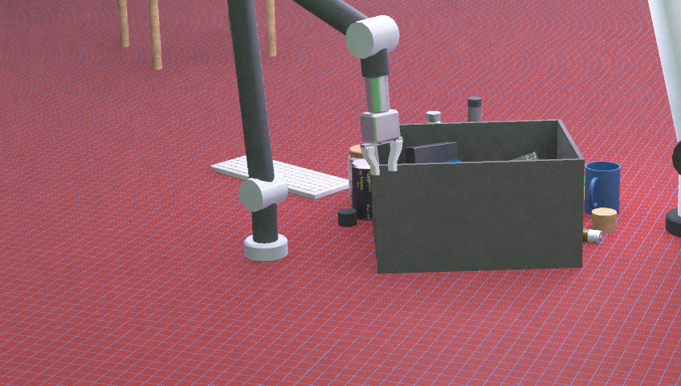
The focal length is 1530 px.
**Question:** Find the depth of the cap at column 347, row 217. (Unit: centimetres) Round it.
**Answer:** 325 cm.

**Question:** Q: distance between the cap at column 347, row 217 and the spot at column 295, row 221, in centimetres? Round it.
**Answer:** 12 cm.

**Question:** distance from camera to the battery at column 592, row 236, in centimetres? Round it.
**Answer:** 311 cm.

